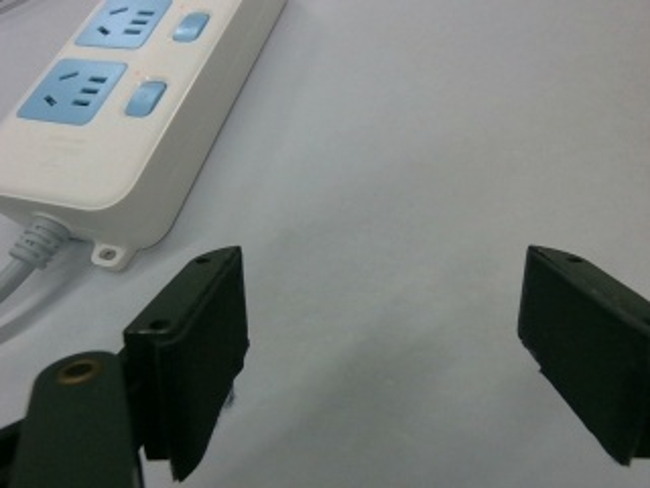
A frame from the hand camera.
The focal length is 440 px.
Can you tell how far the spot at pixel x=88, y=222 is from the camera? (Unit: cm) 15.4 cm
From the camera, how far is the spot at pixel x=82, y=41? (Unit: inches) 7.6 in
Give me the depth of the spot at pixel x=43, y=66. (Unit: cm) 24.2 cm
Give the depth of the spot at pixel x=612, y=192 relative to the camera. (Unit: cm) 15.1 cm
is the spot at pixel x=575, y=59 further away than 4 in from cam Yes
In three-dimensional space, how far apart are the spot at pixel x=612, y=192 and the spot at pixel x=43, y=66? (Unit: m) 0.279 m
